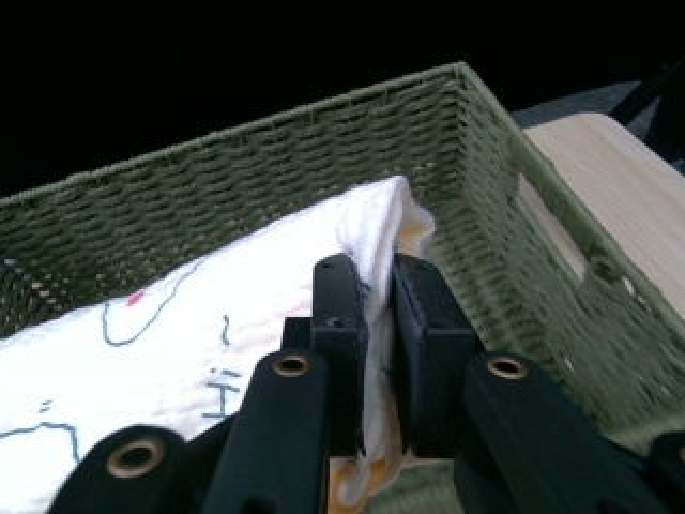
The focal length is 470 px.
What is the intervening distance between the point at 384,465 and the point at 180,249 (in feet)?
1.085

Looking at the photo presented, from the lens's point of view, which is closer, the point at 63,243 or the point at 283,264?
the point at 283,264

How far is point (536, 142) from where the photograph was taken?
0.446 m

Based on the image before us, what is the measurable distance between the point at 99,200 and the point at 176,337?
0.867 feet

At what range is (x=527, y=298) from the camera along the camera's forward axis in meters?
0.319

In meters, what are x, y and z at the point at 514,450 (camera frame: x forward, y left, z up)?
(0.054, -0.020, -0.022)

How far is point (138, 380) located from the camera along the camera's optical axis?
4.21 inches

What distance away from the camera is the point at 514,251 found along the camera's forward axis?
1.061ft

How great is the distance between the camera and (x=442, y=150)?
0.371 meters

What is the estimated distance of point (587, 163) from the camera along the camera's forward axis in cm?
41.7

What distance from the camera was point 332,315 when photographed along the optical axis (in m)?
0.077

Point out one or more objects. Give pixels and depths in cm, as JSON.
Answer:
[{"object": "cloth", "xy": [138, 354], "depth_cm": 11.4}]

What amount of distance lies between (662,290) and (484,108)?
17.5cm

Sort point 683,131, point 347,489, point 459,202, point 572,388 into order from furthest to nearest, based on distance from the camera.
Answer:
point 683,131 > point 459,202 > point 572,388 > point 347,489

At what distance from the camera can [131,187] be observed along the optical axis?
0.329m

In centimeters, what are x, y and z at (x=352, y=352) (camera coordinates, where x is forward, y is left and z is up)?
(7.4, -0.1, -1.5)

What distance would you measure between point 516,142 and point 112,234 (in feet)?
0.970

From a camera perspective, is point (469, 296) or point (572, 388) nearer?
point (572, 388)
